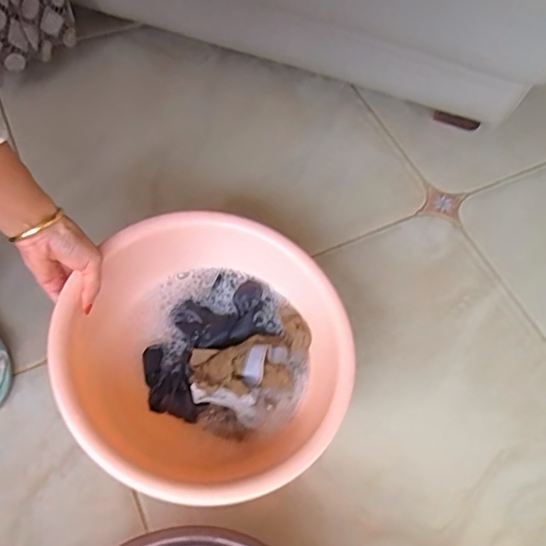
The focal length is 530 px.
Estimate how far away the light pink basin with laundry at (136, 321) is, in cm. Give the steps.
Opposite edges: (48, 358), (354, 358)
True size: about 35.0 cm
Apparent size = 354 - 48 = 306 px
Distance from the camera = focal length * true size / apparent size = 530 * 35.0 / 306 = 60.6 cm
